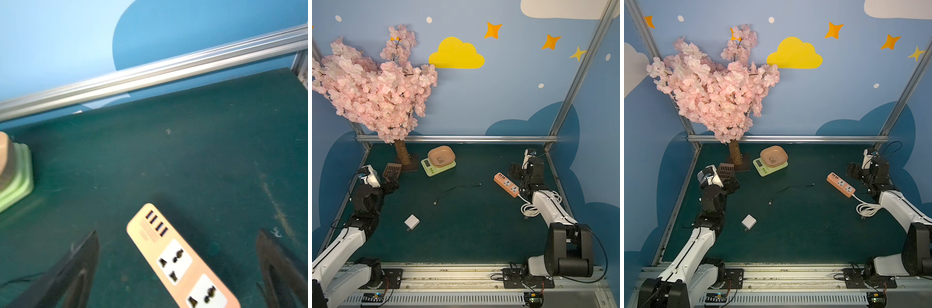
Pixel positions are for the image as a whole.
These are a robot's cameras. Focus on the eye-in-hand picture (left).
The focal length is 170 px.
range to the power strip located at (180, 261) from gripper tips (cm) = 14.6
